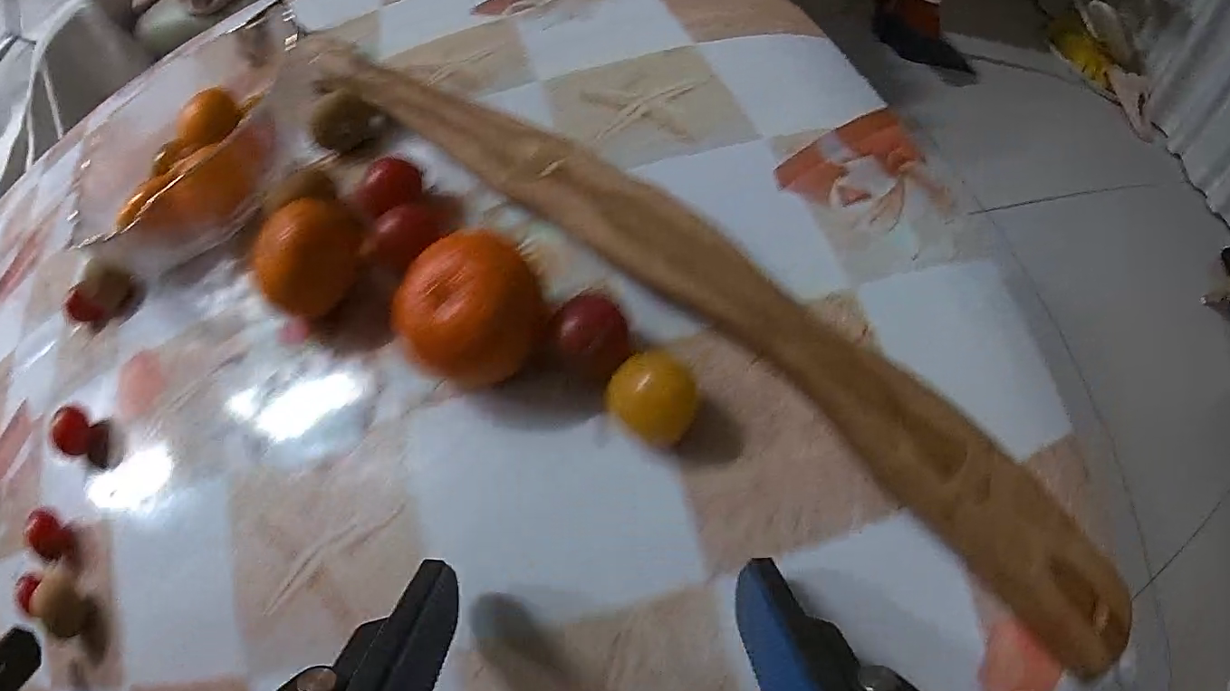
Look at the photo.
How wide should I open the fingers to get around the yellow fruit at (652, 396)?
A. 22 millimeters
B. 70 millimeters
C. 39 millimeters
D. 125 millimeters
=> A.
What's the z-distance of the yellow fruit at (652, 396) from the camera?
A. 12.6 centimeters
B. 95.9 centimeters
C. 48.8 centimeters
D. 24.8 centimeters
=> A.
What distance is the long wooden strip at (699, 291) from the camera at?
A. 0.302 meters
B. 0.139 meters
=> B.
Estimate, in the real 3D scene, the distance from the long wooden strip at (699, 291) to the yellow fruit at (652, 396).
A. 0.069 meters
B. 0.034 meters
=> B.
